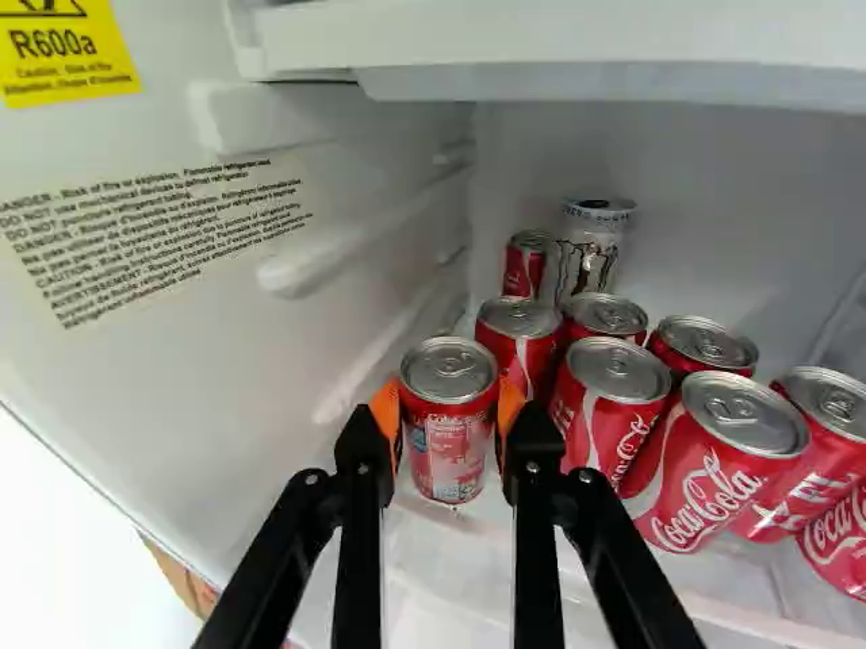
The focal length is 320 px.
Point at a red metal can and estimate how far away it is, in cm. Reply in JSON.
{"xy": [732, 433], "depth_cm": 14.4}
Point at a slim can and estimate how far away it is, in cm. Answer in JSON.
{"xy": [801, 503], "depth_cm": 16.5}
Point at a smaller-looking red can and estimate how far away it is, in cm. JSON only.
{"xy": [612, 388], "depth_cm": 16.5}
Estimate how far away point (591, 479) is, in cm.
12.1
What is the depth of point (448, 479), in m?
0.187
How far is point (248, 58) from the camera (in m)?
0.097
